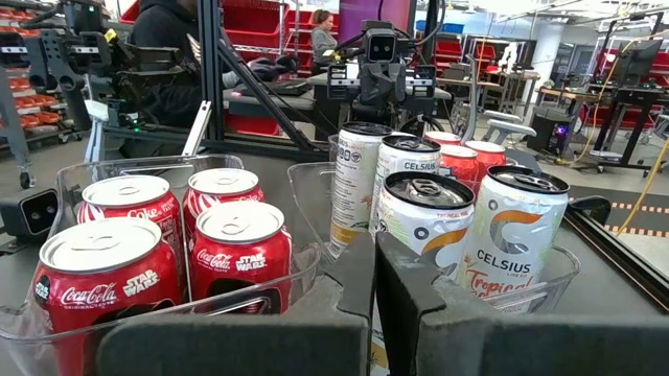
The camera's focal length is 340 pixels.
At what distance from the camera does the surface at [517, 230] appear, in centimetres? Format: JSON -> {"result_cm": 24.4}
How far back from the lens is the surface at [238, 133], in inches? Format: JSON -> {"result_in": 35.0}
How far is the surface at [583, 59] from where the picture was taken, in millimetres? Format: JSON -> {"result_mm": 3917}
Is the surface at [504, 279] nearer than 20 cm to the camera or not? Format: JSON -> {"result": false}
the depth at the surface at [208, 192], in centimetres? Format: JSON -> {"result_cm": 25.2}
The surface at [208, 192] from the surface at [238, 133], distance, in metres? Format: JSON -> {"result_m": 0.675}
